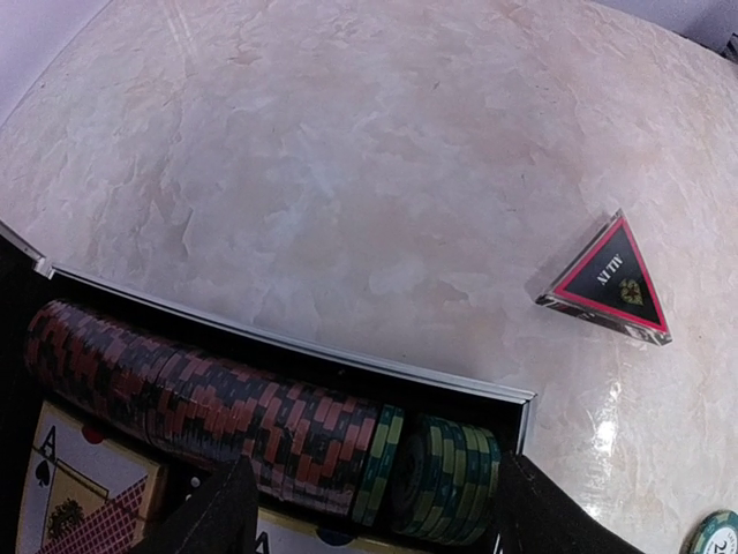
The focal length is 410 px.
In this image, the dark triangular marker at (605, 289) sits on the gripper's right.
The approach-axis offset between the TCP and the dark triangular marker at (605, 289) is 3.0 inches.
